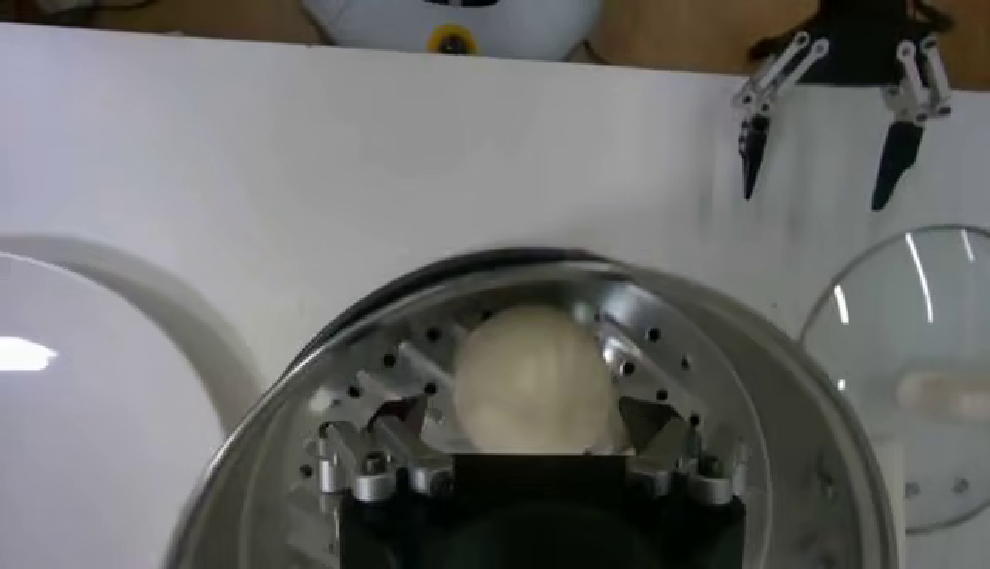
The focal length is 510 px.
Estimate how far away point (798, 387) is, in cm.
21.2
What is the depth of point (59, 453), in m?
0.35
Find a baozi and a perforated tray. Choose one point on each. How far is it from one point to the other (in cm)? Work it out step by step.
Baozi: pixel (531, 371), depth ≈ 21.4 cm
Perforated tray: pixel (681, 364), depth ≈ 27.3 cm
Gap in the image plane ≈ 8.5 cm
Depth gap = 27.3 - 21.4 = 5.9 cm
Distance = sqrt(gap in the image plane^2 + depth gap^2) = sqrt(8.5^2 + 5.9^2) = 10.3 cm
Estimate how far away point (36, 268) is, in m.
0.32
